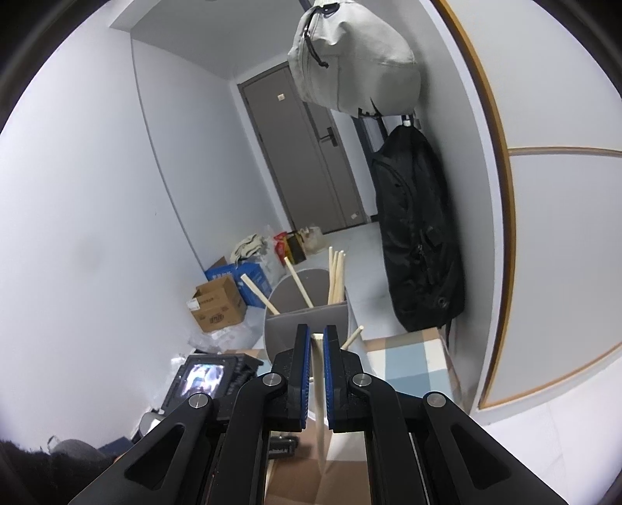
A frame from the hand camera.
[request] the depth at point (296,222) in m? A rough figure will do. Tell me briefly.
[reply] Looks like 2.7 meters.
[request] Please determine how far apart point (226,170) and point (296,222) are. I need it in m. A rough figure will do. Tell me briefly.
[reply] About 1.1 meters, straight-line.
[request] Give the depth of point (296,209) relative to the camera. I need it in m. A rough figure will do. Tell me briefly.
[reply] Close to 2.6 meters.
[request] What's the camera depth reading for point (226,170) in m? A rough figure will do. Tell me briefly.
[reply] Close to 1.8 meters.
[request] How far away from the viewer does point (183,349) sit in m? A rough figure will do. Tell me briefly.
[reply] 1.1 meters.
